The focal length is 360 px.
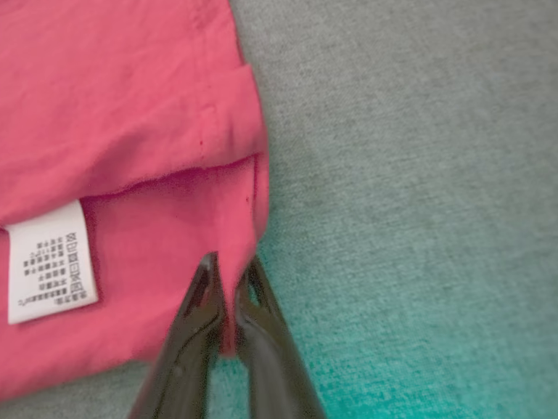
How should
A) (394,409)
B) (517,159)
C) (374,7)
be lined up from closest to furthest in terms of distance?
(394,409)
(517,159)
(374,7)

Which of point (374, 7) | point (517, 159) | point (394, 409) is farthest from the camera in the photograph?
point (374, 7)

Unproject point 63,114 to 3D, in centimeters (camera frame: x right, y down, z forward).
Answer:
(-8.5, -3.8, 13.2)

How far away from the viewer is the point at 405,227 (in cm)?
10.9

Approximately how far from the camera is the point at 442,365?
0.093 metres

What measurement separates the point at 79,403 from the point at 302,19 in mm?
159

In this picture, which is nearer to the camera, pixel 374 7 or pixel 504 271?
pixel 504 271

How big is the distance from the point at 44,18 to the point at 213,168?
128mm

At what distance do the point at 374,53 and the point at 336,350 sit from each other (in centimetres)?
10.5

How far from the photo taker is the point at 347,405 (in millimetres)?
90

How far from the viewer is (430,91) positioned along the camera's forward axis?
0.425 ft

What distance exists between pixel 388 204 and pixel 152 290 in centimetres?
7.5

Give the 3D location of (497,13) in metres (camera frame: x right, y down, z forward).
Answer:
(0.078, -0.071, 0.144)

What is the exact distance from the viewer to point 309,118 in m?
0.129

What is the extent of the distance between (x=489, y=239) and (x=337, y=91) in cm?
6.7

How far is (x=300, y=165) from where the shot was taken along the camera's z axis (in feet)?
0.396

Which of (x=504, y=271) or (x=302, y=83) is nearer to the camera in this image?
(x=504, y=271)

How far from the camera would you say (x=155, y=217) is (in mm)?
111

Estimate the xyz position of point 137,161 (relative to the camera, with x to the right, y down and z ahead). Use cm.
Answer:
(-4.5, -1.6, 11.1)

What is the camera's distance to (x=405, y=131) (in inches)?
4.85

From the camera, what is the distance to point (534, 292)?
0.329 ft

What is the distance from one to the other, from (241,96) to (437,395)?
0.100 m

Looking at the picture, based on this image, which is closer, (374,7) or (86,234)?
(86,234)
